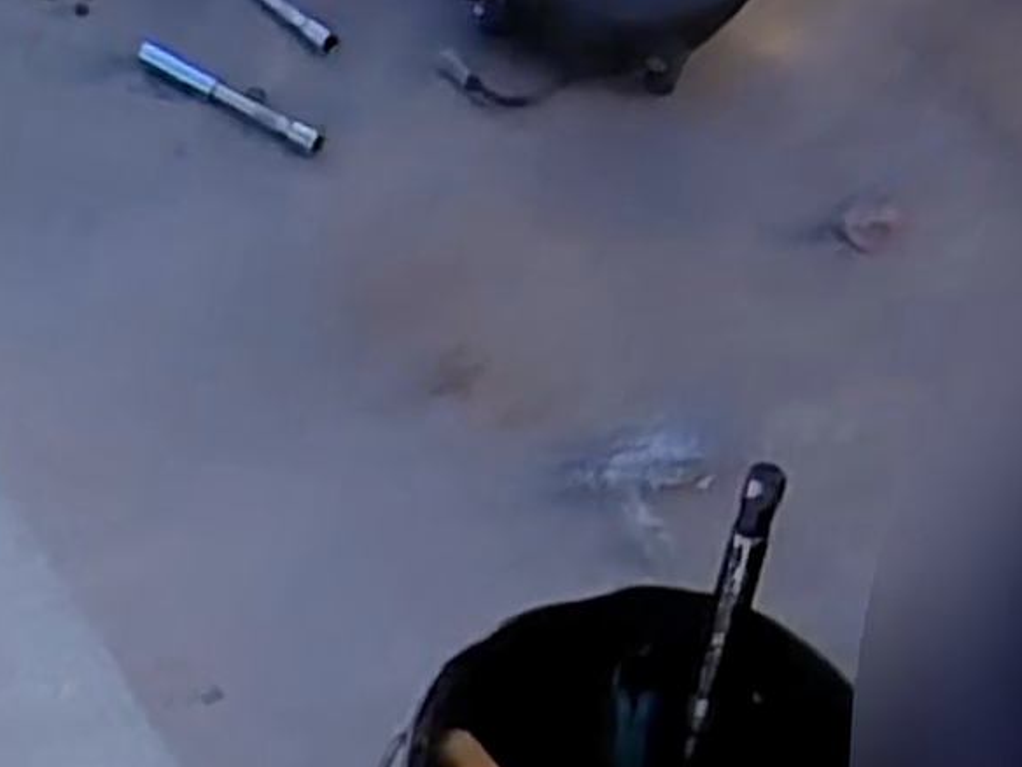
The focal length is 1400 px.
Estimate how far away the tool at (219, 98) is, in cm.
113.7
